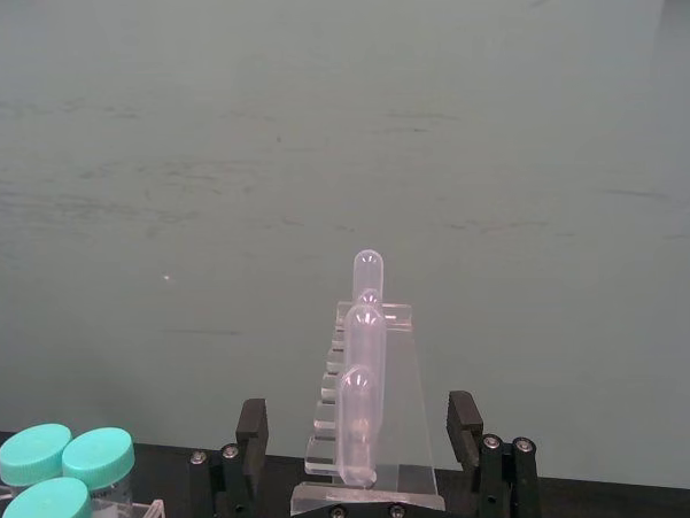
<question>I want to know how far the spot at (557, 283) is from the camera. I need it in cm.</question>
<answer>From the lens, the spot at (557, 283) is about 61.2 cm away.</answer>
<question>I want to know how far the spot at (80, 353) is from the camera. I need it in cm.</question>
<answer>From the lens, the spot at (80, 353) is about 72.1 cm away.</answer>
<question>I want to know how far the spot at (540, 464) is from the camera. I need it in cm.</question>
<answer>From the lens, the spot at (540, 464) is about 71.9 cm away.</answer>
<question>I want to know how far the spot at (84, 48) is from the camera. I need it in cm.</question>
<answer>From the lens, the spot at (84, 48) is about 57.2 cm away.</answer>
